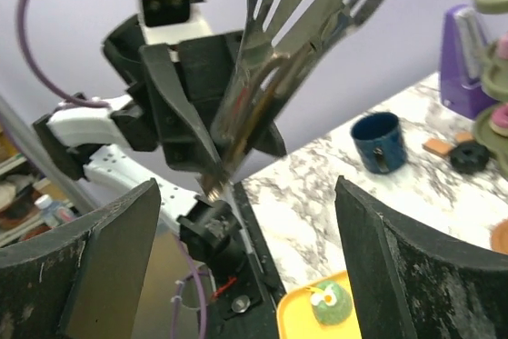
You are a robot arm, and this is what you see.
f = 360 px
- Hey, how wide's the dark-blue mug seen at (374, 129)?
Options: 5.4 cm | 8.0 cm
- 8.0 cm
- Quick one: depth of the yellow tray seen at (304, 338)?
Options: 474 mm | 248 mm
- 474 mm
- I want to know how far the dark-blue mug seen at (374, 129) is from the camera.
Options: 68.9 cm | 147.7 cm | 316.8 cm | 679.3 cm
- 68.9 cm
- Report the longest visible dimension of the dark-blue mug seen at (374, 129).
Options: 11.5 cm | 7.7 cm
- 11.5 cm
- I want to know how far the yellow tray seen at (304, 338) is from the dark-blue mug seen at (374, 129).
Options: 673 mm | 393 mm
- 393 mm
